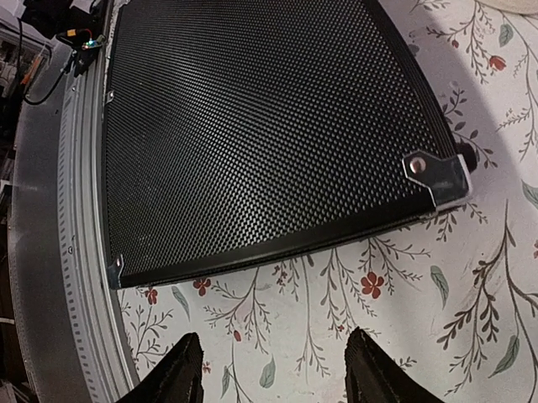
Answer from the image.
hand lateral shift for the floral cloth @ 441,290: right: 0.092 m
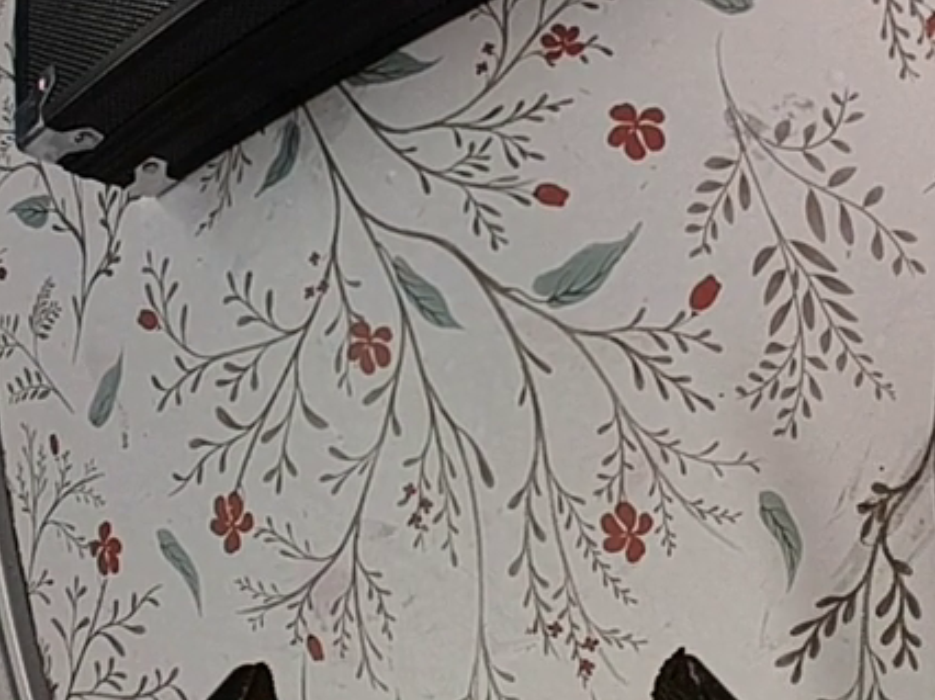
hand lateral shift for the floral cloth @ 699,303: right: 0.060 m
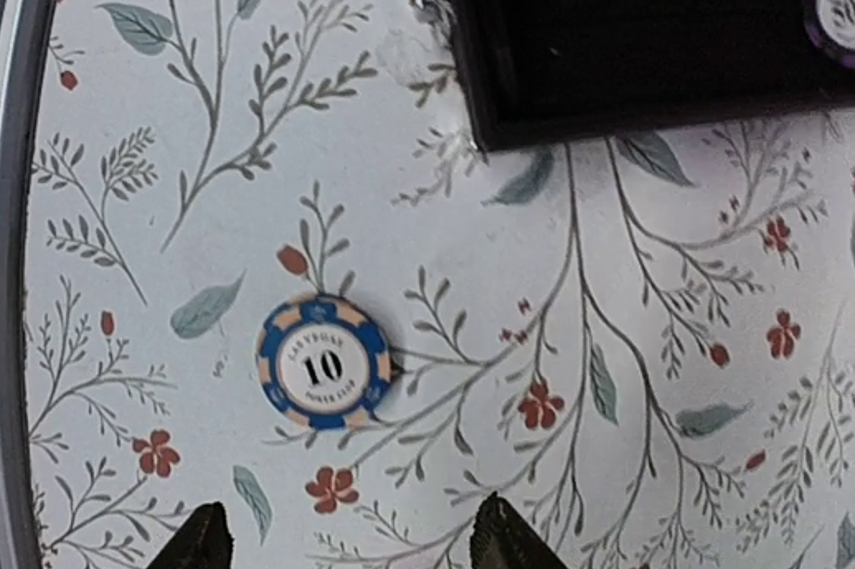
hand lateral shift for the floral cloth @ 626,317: right: 0.089 m
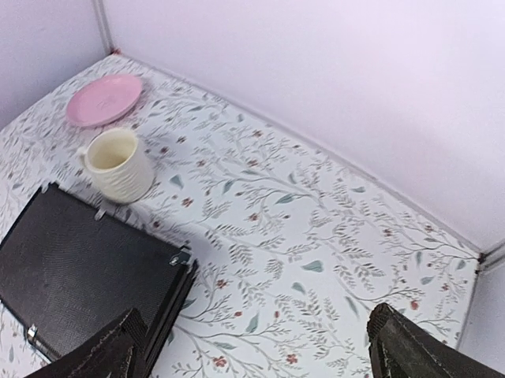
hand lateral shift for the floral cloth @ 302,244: right: 0.072 m
